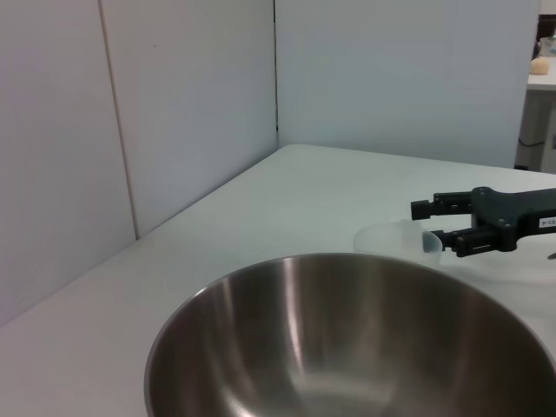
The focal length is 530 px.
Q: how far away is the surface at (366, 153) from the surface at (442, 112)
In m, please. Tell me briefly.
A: ~0.132 m
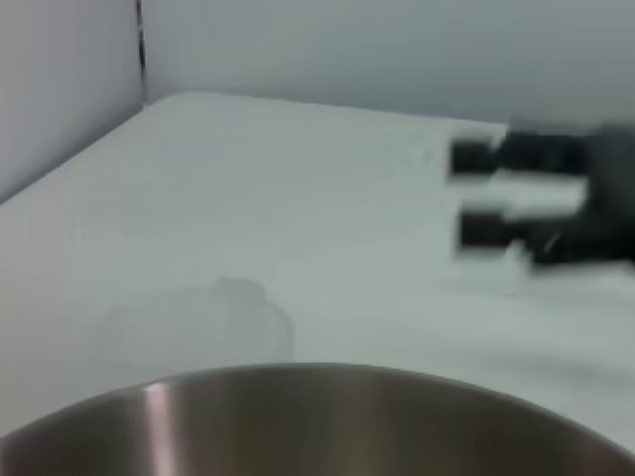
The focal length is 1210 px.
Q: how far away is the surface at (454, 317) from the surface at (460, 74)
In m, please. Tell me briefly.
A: ~0.319 m
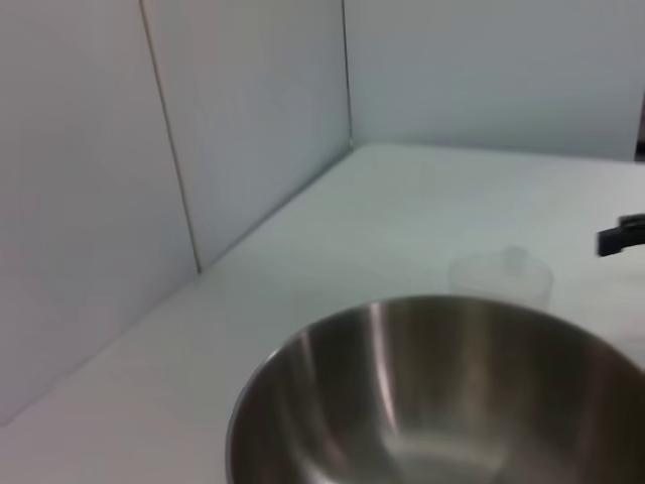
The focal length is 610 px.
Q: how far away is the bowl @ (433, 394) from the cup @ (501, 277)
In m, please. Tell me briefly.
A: ~0.184 m
